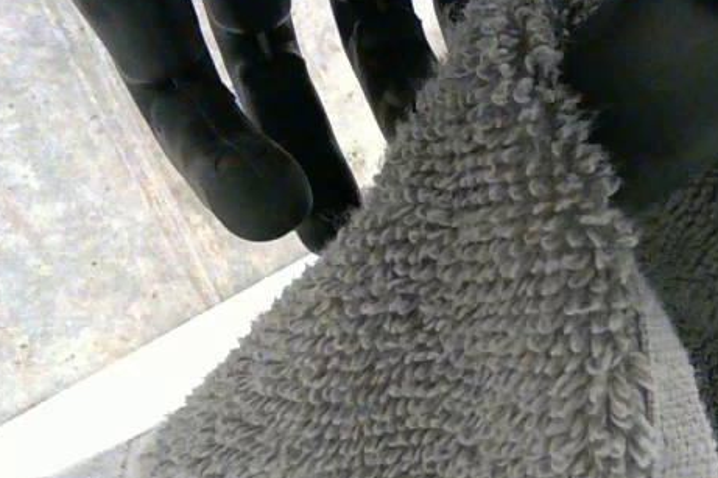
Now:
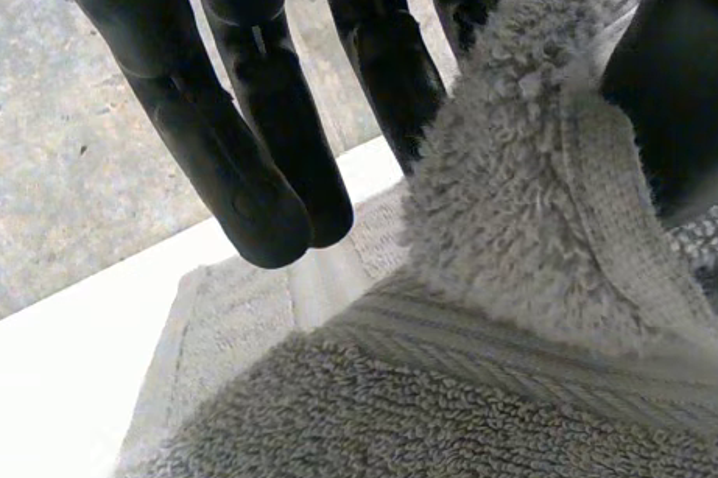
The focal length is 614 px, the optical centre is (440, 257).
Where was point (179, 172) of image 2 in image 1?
[33, 341]
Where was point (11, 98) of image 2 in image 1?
out of view
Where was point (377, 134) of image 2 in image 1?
[254, 282]
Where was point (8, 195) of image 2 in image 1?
out of view
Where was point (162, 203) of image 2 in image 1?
[12, 377]
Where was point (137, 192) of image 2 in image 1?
out of view
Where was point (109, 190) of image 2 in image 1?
out of view
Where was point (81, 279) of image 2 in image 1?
out of view
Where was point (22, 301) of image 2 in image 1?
out of view
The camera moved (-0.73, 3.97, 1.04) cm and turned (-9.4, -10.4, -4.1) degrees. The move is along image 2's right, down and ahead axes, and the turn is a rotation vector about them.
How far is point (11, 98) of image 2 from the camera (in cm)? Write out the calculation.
In image 1: out of view, so can't triangulate
Depth by eye ≈ 48.8 cm
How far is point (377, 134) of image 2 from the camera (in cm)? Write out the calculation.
In image 1: (254, 282)
Lens distortion: small
With the camera's turn undone = (254, 282) rotated by (9.4, 10.4, 4.1) degrees = (372, 173)
Shift in y = 173 - 134 = 39 px
Pixels from centre = 173 - 257 = -84 px
Depth = (focal length × move down - pixels from centre × move ahead) / shift = (614 × 3.97 - (-84) × 1.04) / 39 = (2437.58 - (-87.36)) / 39 = 2524.94 / 39 = 64.7 cm
